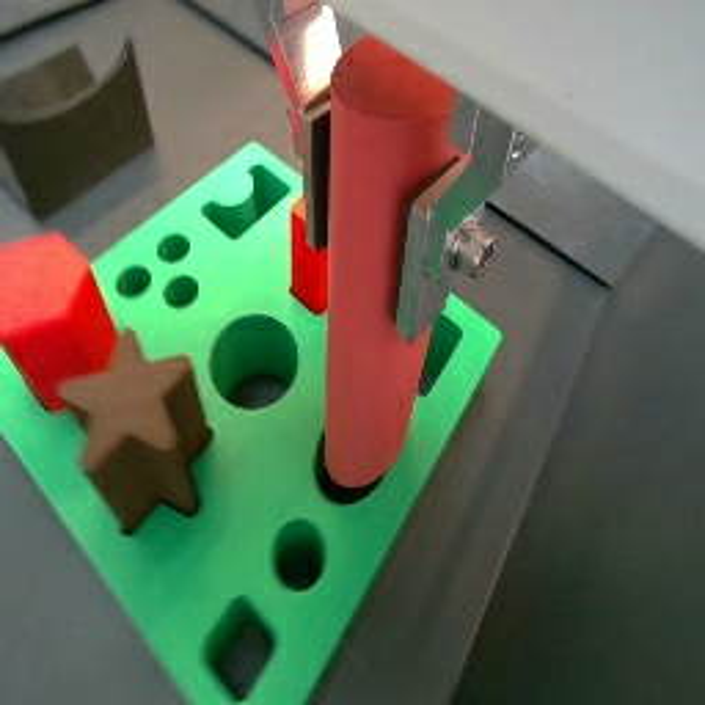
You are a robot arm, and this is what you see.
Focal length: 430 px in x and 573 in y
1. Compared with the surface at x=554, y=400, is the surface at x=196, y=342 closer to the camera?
Yes
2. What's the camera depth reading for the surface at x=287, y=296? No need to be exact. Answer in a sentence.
The camera sees the surface at x=287, y=296 at a depth of 28 centimetres.
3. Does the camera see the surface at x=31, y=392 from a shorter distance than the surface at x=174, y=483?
No
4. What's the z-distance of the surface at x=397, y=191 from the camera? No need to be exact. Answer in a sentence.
Measured from the camera, the surface at x=397, y=191 is 13 centimetres away.
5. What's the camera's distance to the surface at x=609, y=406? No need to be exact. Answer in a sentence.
The depth at the surface at x=609, y=406 is 27 centimetres.
